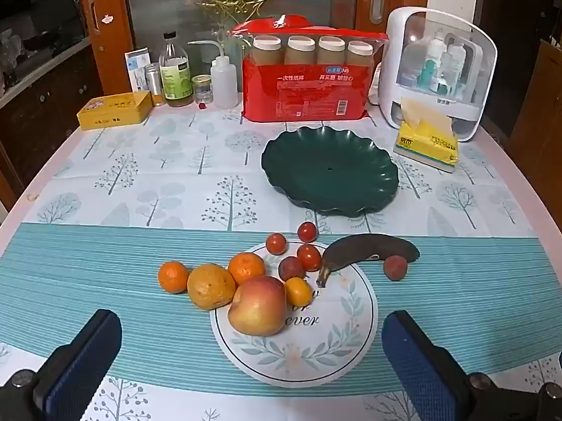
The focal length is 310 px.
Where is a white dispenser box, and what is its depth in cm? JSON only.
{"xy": [442, 67], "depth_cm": 54.2}
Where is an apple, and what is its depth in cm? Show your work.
Position in the image: (256, 312)
Endpoints: (257, 276), (257, 335)
Apparent span = 335 - 276 = 59 px
True span ≈ 6.1 cm
Distance = focal length · true span / apparent span = 310 · 6.1 / 59 = 32.1 cm
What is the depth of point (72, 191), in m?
0.532
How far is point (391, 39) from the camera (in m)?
0.535
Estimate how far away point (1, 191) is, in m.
1.090
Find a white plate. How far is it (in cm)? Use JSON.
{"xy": [324, 339], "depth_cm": 33.1}
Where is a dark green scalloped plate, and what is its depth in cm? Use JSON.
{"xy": [330, 173], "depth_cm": 53.0}
